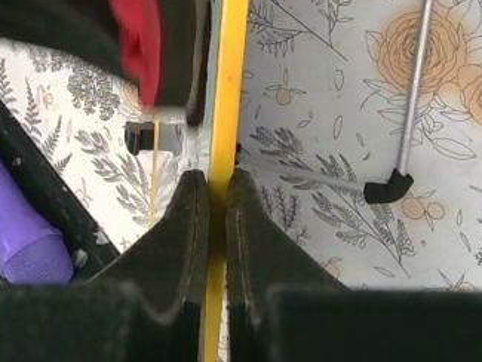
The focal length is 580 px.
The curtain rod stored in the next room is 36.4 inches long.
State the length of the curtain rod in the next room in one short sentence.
The curtain rod is 36.4 inches long.
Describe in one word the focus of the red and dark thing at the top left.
Blurry
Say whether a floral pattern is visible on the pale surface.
Yes, it is.
How far is the point at (154, 40) from where the fingertips are, in cm? Answer in a sentence.
The distance separating the point at (154, 40) from the fingertips is 4.1 cm.
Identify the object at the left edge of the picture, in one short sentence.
It is a purple, rounded, cylindrical object.
